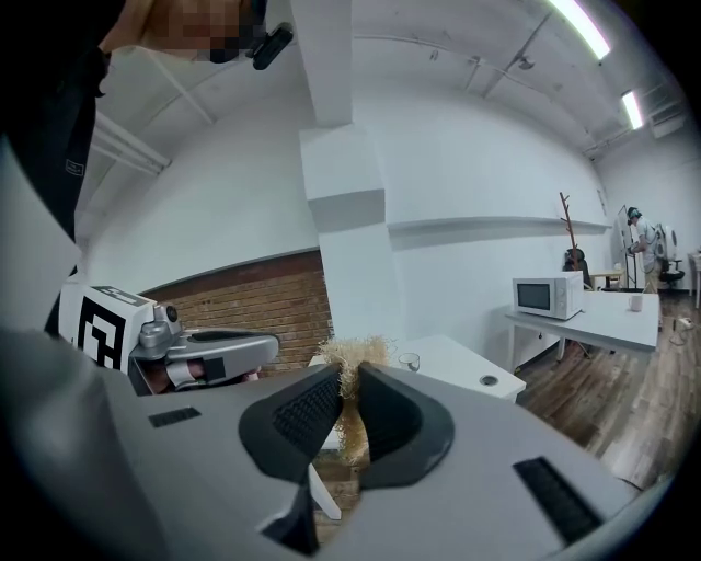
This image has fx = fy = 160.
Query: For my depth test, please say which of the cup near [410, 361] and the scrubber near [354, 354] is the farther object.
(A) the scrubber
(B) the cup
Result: B
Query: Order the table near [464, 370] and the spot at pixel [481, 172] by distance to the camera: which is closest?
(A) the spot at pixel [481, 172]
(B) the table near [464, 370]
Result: B
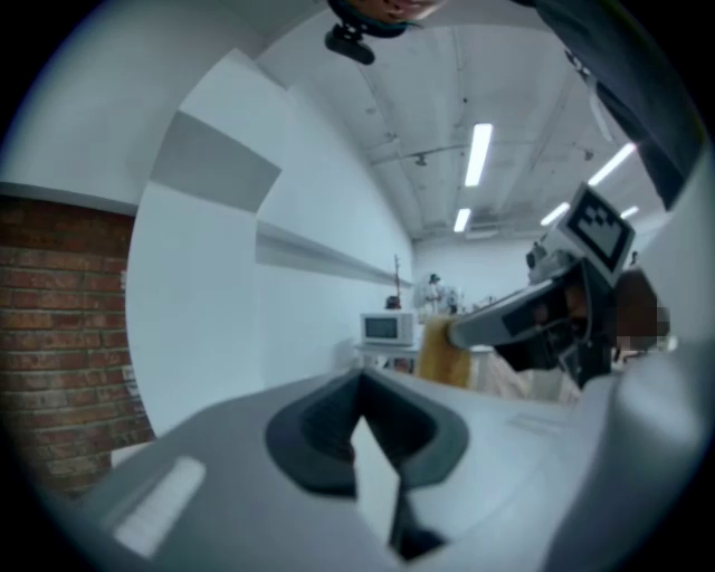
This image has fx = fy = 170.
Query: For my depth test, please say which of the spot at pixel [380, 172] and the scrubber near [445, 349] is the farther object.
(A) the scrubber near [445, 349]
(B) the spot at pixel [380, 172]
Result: B
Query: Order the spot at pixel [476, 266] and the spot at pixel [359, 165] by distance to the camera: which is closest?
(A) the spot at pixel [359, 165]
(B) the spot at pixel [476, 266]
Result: A
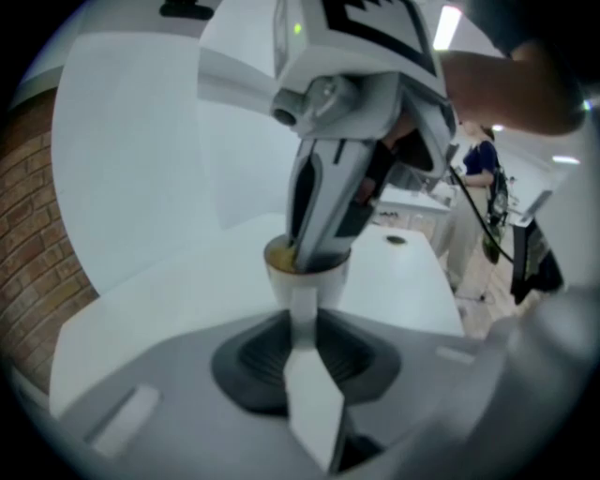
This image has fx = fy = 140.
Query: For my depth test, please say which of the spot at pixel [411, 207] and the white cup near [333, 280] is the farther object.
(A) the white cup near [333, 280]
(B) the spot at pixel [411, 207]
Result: B
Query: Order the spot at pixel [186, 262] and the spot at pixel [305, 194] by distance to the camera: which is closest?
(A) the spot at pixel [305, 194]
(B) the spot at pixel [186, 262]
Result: A
